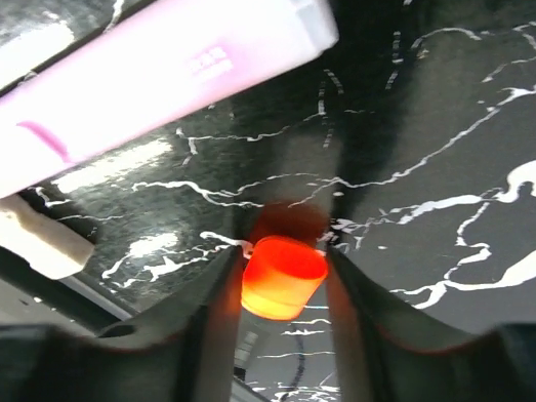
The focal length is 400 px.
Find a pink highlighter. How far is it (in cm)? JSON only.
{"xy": [252, 17], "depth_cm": 7.4}
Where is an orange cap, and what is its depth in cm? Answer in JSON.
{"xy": [286, 271], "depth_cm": 12.8}
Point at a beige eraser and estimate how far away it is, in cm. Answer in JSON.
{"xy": [8, 223], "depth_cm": 13.5}
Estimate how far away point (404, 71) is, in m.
0.094
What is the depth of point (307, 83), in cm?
9.8
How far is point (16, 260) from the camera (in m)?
0.191
